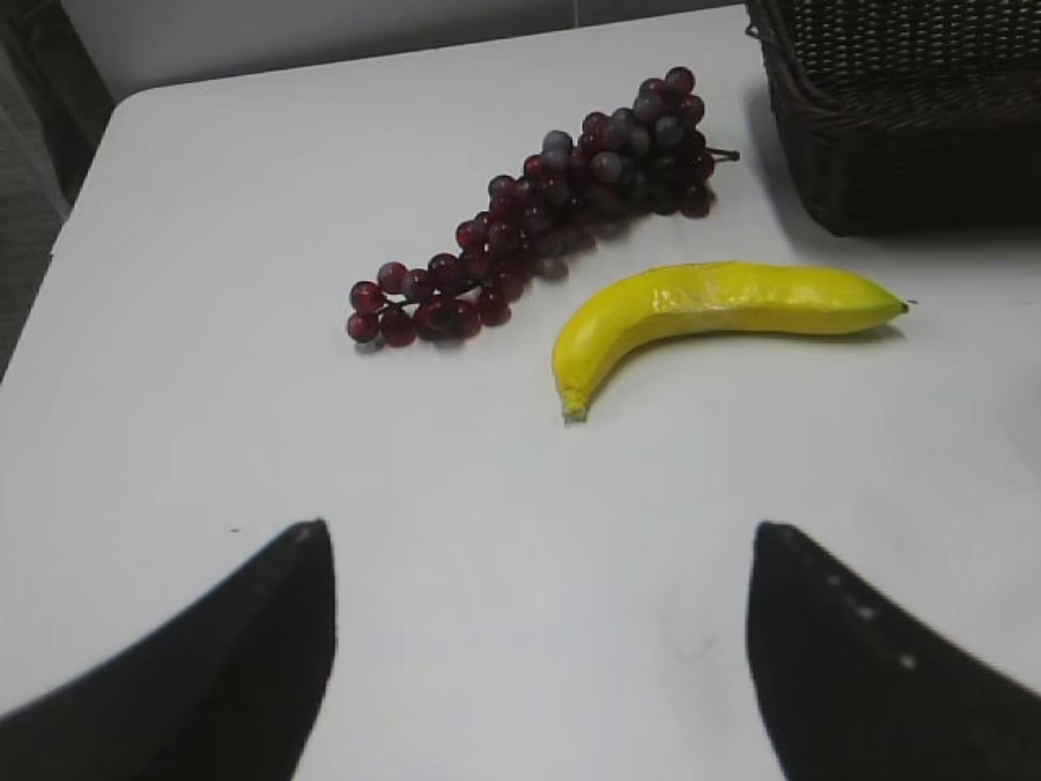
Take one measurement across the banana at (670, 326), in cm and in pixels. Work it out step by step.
Real size ≈ 15.2 cm
Edge pixels: (553, 364), (844, 272)
Size in the image = √((844 − 553)² + (364 − 272)²) = 305 px
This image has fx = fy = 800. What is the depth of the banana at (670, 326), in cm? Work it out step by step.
Depth = focal length × real size ÷ size in the image = 800 × 15.2 ÷ 305 = 39.9 cm
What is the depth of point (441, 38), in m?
0.639
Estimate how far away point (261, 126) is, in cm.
58.0
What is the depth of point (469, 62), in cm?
60.7
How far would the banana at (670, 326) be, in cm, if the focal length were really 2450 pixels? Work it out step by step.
Depth = focal length × real size ÷ size in the image = 2450 × 15.2 ÷ 305 = 122.1 cm
